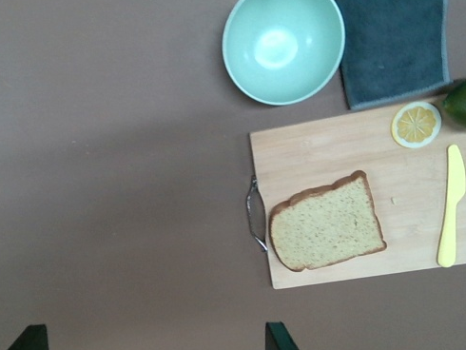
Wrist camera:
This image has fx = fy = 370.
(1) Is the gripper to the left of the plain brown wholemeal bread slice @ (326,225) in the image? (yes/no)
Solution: yes
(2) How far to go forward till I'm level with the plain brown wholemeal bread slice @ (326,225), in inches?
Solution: 13.2 inches
